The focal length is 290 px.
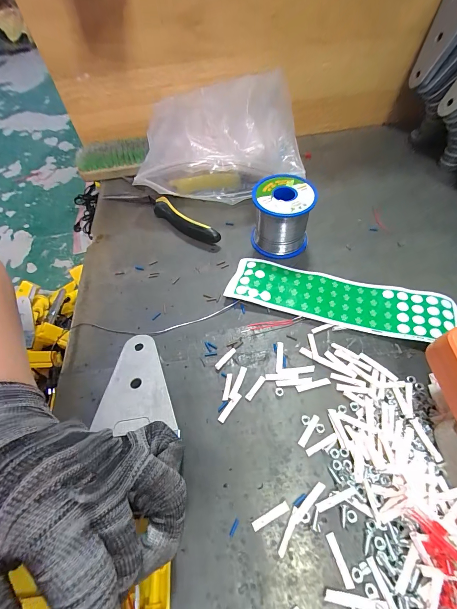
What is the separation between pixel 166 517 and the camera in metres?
0.149

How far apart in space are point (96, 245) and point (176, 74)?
11.17 inches

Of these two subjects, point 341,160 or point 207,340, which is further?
point 341,160

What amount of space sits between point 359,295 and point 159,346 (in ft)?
0.683

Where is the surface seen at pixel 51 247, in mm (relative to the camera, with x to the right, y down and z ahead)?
(-944, -306, 1562)

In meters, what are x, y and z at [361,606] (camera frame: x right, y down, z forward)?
(0.080, 0.181, 0.176)

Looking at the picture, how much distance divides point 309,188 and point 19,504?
324 millimetres

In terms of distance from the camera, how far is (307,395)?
248 millimetres

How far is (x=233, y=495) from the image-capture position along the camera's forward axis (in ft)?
0.690

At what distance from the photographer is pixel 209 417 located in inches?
9.47

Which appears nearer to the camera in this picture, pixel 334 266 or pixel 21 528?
pixel 21 528

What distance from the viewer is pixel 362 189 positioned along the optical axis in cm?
39.7

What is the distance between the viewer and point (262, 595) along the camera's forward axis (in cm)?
18.2

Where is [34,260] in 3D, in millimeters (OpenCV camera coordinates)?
(-1015, -233, 1534)

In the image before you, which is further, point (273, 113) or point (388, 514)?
point (273, 113)

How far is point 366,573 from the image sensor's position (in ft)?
0.605

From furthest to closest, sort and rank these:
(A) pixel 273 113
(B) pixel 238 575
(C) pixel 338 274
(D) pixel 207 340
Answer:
(A) pixel 273 113
(C) pixel 338 274
(D) pixel 207 340
(B) pixel 238 575

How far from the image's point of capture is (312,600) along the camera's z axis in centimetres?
18.0

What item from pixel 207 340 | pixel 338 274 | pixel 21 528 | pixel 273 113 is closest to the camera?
pixel 21 528

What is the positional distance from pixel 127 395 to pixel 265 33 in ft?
1.877

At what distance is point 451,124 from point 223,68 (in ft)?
1.015

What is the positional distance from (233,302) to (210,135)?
0.704 feet

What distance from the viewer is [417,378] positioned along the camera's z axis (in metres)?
0.248
